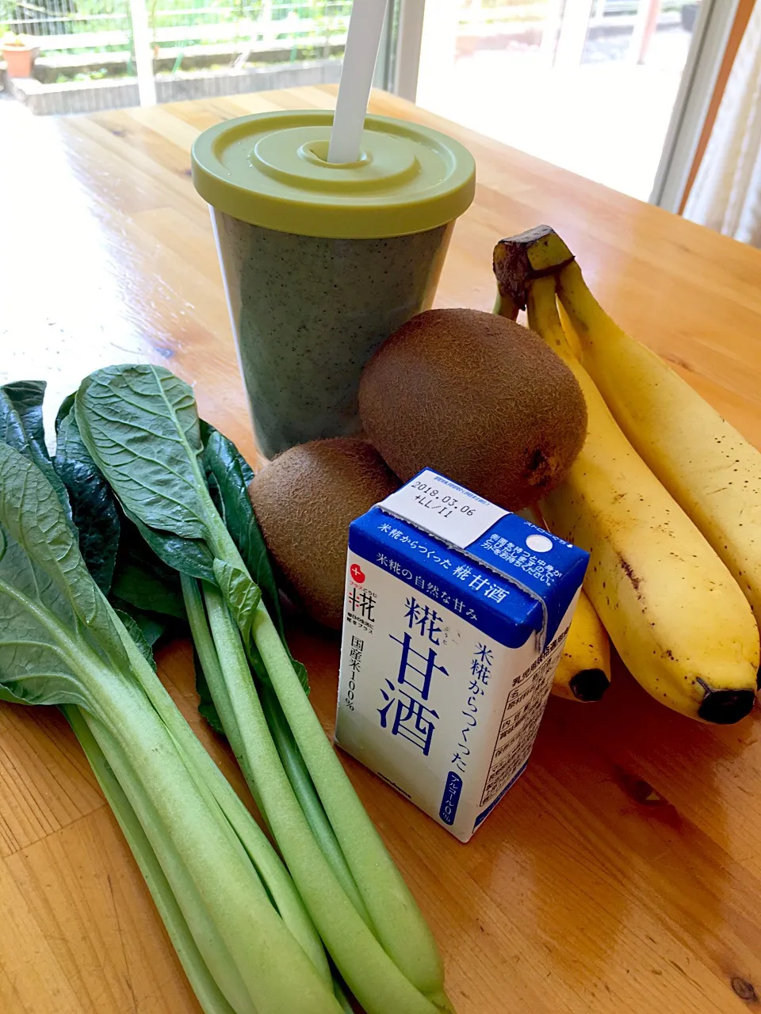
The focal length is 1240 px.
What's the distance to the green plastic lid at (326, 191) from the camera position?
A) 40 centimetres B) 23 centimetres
A

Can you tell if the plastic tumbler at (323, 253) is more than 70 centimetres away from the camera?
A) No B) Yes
A

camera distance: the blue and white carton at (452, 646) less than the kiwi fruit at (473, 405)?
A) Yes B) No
A

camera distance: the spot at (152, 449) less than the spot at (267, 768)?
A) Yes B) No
B

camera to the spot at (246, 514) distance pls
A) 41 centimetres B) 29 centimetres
A

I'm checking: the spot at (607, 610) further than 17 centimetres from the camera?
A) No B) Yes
B

